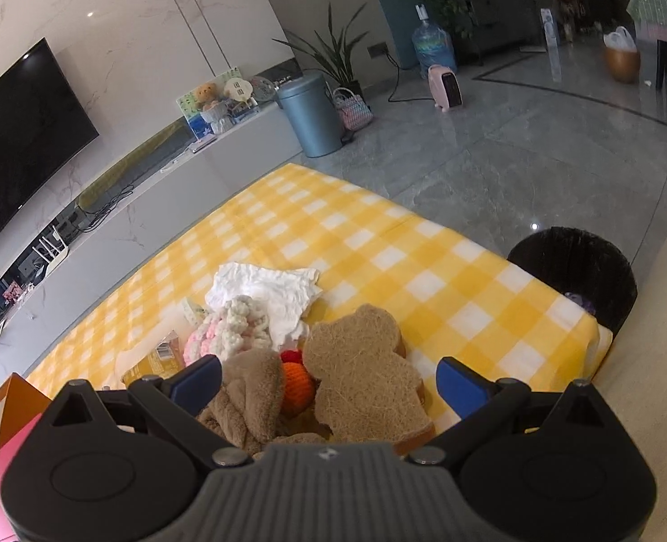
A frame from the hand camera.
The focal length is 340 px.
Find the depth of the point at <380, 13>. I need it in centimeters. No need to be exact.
That's 182cm.
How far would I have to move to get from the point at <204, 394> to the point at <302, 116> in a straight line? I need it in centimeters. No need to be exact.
They're about 161cm apart.
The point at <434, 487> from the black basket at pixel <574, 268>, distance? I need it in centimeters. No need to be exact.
I get 59cm.
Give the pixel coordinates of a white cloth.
<268, 291>
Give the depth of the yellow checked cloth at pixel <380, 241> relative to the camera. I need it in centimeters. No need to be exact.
It's about 36cm away.
